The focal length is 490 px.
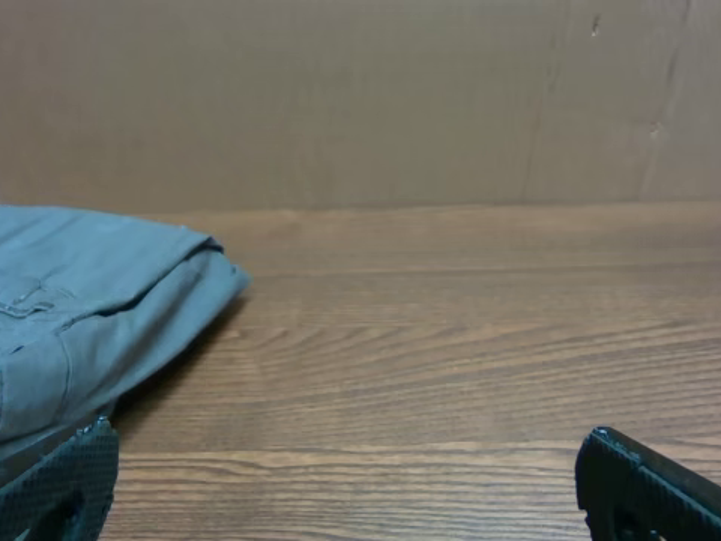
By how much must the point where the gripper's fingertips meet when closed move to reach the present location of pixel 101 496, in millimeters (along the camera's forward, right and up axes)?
(-6, -46, -8)

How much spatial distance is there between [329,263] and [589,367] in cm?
25.7

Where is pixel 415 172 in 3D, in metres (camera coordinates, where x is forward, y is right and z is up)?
(0.606, 0.067, 0.122)

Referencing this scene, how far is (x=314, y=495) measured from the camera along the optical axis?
272mm

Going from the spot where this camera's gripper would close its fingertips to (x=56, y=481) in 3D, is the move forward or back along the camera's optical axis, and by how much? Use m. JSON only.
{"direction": "back", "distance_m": 0.020}

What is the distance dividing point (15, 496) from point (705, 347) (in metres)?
0.44

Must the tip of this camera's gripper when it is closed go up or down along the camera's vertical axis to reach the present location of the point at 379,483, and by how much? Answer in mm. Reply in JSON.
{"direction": "down", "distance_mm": 88}

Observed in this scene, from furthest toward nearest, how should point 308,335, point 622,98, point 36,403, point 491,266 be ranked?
1. point 622,98
2. point 491,266
3. point 308,335
4. point 36,403

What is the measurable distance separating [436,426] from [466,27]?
0.42 meters

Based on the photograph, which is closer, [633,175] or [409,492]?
[409,492]

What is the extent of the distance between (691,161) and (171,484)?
0.67 meters

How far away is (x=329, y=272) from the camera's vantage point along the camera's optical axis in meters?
0.49

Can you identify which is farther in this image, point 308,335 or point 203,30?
point 203,30

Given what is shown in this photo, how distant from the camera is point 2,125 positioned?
0.56 meters

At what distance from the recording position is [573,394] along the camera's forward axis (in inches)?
13.28

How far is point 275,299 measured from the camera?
1.466ft

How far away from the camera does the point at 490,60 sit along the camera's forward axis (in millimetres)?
545

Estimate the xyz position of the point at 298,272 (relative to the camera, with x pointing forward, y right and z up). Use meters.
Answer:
(0.487, -0.062, -0.002)

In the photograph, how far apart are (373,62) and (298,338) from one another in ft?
1.07

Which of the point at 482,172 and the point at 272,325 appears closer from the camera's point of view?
the point at 272,325

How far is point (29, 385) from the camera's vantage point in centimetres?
22.5

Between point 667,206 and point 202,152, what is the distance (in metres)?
0.58

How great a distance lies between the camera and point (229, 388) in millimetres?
347

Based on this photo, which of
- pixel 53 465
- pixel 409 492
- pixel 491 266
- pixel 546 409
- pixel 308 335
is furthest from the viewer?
pixel 491 266

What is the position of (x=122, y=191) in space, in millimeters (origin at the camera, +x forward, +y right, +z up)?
(606, -300, 99)

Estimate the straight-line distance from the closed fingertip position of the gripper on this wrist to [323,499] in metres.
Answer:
0.20

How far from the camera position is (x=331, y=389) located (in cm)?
34.5
